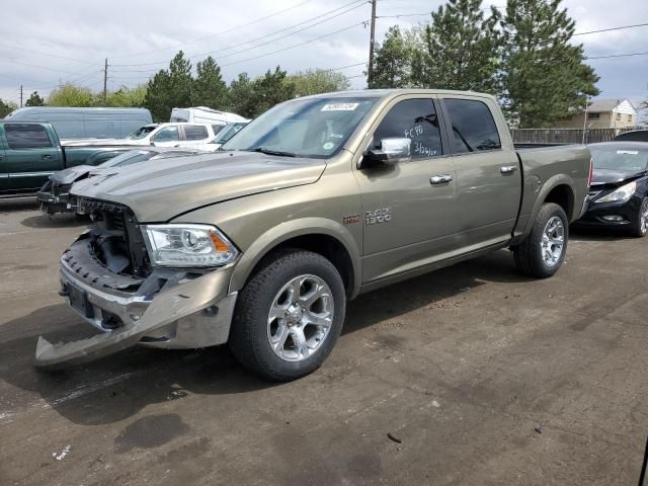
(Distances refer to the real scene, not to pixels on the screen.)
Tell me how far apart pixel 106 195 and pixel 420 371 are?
231 centimetres

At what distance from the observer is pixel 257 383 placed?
358 centimetres

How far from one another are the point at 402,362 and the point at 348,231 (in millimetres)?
998

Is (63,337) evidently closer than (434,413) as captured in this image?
No

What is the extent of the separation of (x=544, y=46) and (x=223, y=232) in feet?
115

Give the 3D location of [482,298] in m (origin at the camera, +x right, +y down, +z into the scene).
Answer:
(1.53, 0.53, 5.40)

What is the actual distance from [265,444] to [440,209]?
2.38 metres

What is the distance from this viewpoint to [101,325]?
3.35 metres

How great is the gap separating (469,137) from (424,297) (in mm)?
1563

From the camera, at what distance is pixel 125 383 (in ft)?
11.8

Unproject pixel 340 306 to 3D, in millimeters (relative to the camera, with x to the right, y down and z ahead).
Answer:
(112, 423, 3750)

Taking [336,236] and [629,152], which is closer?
[336,236]

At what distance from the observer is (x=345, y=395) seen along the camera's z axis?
3441 millimetres

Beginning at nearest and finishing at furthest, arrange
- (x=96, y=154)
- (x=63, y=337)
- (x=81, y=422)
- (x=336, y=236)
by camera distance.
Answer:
1. (x=81, y=422)
2. (x=336, y=236)
3. (x=63, y=337)
4. (x=96, y=154)

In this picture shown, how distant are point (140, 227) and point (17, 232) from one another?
7315 mm

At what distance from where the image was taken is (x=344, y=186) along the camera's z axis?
3.77 metres

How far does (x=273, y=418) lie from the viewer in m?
3.17

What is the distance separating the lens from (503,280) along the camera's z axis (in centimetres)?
597

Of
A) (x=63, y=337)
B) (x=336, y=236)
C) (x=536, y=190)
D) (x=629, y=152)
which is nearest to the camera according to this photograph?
(x=336, y=236)

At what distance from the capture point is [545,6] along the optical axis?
1287 inches

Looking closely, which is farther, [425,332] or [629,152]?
[629,152]

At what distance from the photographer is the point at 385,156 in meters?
3.85

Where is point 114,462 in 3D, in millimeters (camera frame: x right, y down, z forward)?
(-1030, 1080, 2762)
